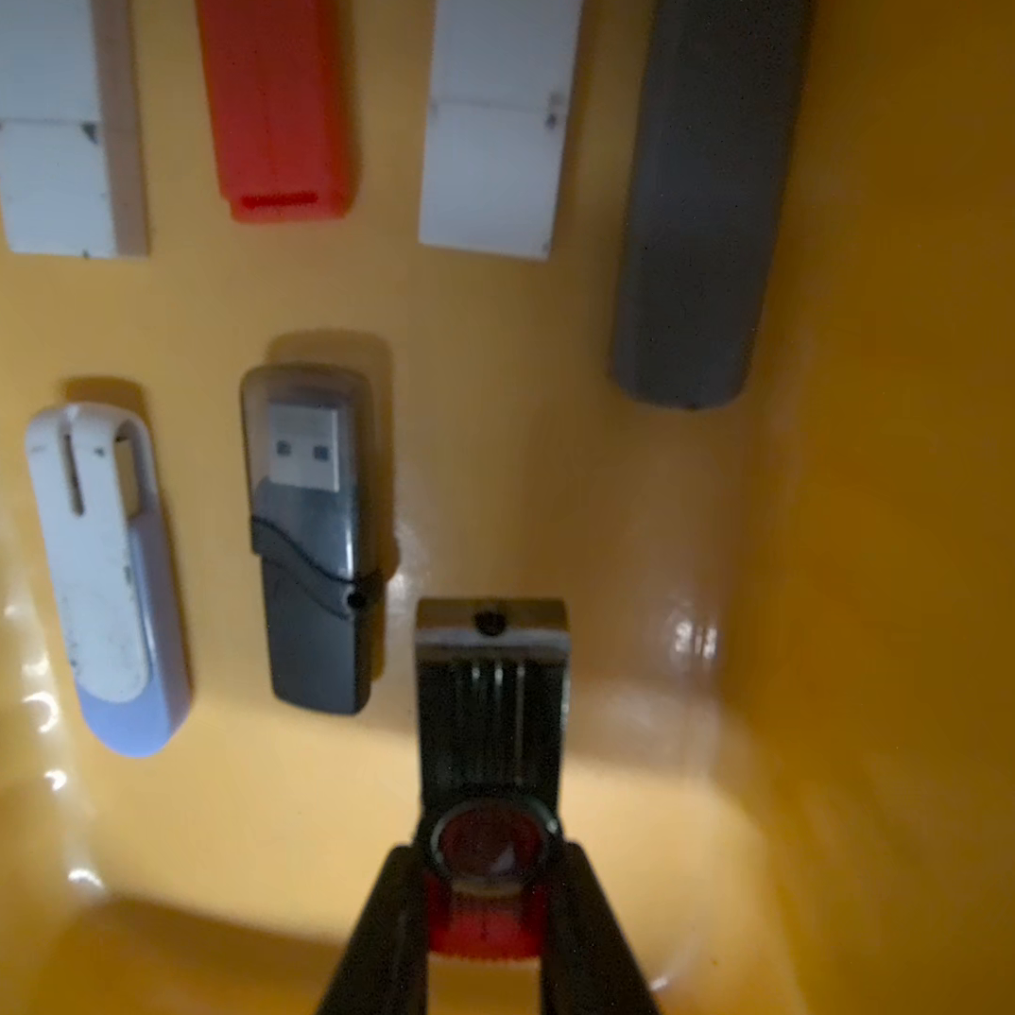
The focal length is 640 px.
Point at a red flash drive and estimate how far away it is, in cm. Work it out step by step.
Position in the image: (264, 4)
Opposite edges: (208, 96), (340, 83)
Apparent size = √((340 − 208)² + (96 − 83)²) = 133 px
Physical size ≈ 1.7 cm
Distance = focal length × physical size ÷ apparent size = 640 × 1.7 ÷ 133 = 8.2 cm
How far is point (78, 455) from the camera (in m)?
0.099
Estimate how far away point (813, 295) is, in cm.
8.6
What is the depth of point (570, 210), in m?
0.087
